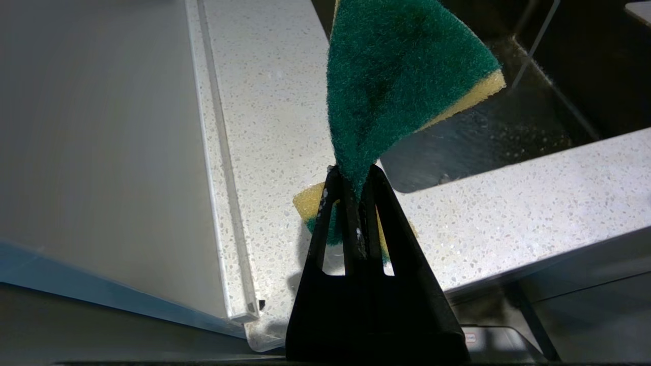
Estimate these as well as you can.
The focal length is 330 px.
The z-distance from the camera to the spot at pixel (533, 226) is 331 millimeters.
The scene depth at the spot at pixel (277, 120) is 399 millimeters.
From the viewpoint of this photo, the spot at pixel (537, 111) is 683 millimeters away.
The spot at pixel (440, 198) appears at a camera distance of 348 millimeters.
The spot at pixel (327, 159) and the spot at pixel (606, 121) differ in depth, and the closer of them is the spot at pixel (327, 159).
As far as I can tell, the spot at pixel (286, 149) is 381 millimeters from the camera.
